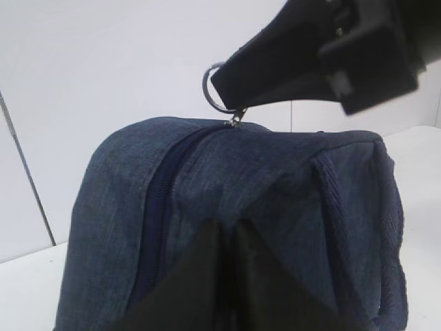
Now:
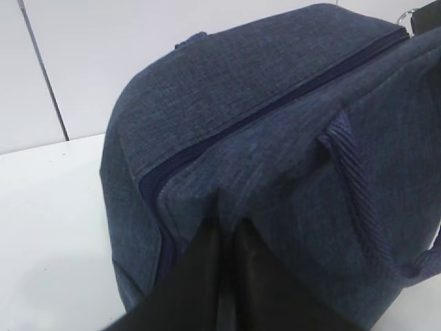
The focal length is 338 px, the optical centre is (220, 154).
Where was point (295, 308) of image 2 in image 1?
on the gripper
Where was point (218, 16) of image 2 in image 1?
[187, 113]
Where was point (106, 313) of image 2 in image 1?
out of view
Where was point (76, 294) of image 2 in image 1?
out of view
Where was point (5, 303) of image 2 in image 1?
out of view
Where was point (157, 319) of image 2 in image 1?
on the gripper
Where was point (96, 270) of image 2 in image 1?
out of view
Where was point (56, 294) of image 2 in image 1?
out of view
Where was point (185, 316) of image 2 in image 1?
on the gripper
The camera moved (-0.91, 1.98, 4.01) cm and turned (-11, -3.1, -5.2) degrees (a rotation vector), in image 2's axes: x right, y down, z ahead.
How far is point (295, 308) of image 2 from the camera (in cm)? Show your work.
Same point in image 1: it moves with the camera, so can't triangulate
Depth by eye ≈ 6.8 cm
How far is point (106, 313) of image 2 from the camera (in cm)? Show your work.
Same point in image 1: out of view, so can't triangulate
Depth by eye ≈ 24.9 cm
